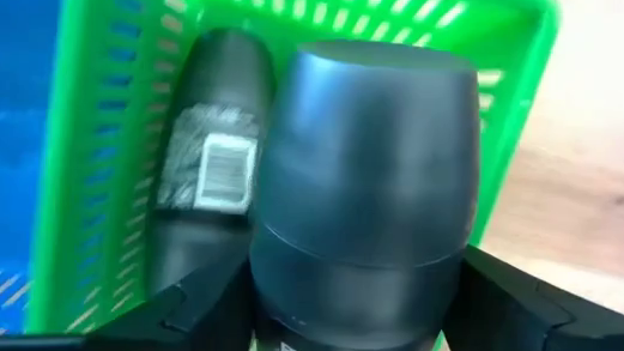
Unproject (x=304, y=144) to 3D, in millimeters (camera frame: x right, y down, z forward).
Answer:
(-1, -5, 68)

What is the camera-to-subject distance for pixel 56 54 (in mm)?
148

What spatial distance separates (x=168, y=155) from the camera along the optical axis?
0.121m

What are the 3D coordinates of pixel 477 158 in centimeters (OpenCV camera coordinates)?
(3.1, -0.3, 7.2)

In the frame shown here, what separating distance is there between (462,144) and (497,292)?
2.9cm

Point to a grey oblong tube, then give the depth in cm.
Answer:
[365, 180], 6.5 cm

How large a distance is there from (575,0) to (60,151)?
18.0cm

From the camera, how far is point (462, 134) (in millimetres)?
68

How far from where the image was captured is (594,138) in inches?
6.19

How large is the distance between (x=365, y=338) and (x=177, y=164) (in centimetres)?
7.6

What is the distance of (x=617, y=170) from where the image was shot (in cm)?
16.0

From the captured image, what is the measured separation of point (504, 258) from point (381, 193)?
5.03 inches

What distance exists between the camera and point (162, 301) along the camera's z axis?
6.7 cm

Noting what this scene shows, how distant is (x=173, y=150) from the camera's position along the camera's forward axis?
0.119 metres

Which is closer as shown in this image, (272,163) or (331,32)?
(272,163)

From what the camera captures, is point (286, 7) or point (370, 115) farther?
point (286, 7)

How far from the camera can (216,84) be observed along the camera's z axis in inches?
4.72

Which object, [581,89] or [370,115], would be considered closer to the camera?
[370,115]
